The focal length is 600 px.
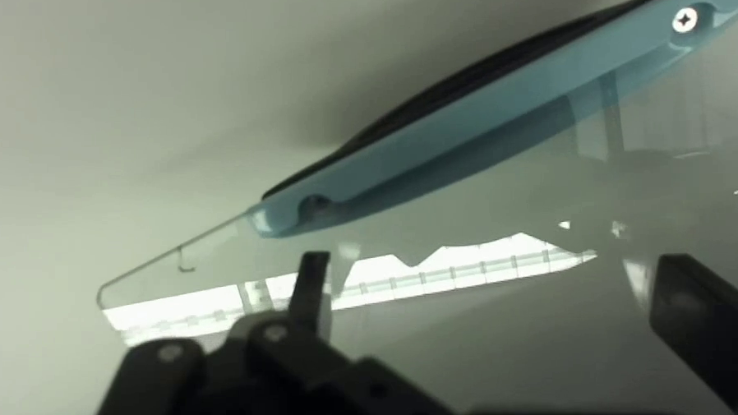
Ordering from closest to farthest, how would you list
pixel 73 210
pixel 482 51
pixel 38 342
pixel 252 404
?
pixel 252 404, pixel 482 51, pixel 73 210, pixel 38 342

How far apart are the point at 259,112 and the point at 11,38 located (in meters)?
0.08

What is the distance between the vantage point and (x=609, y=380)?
227 millimetres

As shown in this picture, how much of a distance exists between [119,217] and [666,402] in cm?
21.2

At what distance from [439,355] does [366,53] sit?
0.12m

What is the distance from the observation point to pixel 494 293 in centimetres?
21.9

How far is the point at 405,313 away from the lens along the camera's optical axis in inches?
8.84

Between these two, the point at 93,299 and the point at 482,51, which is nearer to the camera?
the point at 482,51

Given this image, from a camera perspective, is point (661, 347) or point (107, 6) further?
point (661, 347)

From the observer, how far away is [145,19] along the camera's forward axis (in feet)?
0.63

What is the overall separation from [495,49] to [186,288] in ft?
0.46

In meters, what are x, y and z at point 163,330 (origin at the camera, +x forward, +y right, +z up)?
(0.232, -0.079, -0.047)

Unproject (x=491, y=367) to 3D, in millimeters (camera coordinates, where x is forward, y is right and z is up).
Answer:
(230, 47, -61)

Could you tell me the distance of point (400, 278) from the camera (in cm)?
22.0

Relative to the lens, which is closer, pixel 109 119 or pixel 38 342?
pixel 109 119

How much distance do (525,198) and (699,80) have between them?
64 millimetres

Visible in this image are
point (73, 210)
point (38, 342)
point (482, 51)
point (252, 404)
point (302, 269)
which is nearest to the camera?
point (252, 404)

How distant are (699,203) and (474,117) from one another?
111mm

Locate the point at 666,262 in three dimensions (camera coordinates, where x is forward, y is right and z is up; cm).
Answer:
(15.3, 7.5, -1.4)

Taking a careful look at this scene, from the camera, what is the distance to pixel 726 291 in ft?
0.43

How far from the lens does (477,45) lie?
0.614 feet

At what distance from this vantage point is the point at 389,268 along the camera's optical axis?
0.715 ft

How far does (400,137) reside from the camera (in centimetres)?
13.5
